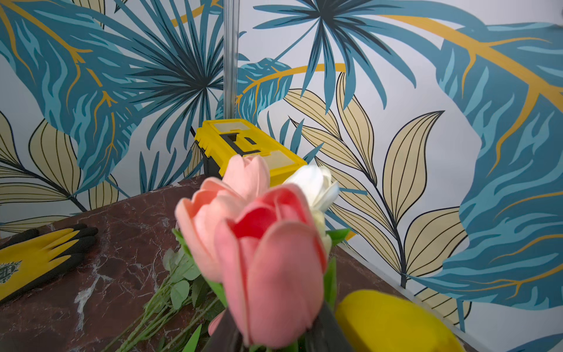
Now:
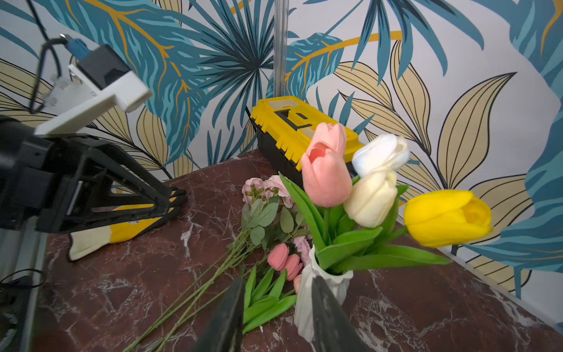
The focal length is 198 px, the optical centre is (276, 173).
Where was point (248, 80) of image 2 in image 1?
[194, 99]
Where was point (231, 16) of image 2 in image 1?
[172, 28]
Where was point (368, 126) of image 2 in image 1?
[318, 154]
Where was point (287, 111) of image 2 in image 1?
[235, 134]
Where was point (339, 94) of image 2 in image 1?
[289, 120]
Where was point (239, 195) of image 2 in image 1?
[173, 231]
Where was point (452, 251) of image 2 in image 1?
[401, 284]
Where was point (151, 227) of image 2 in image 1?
[29, 287]
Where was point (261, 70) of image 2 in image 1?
[209, 90]
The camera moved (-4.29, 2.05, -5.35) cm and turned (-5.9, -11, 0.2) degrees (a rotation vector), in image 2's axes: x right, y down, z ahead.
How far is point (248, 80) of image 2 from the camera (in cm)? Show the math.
Match in image 1: (194, 99)
Lens distortion: small, but non-square pixels can throw off triangulation
Estimated depth ~ 69.7 cm
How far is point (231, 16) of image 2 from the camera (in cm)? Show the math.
Match in image 1: (172, 28)
Lens distortion: small, but non-square pixels can throw off triangulation
Estimated depth ~ 57.0 cm
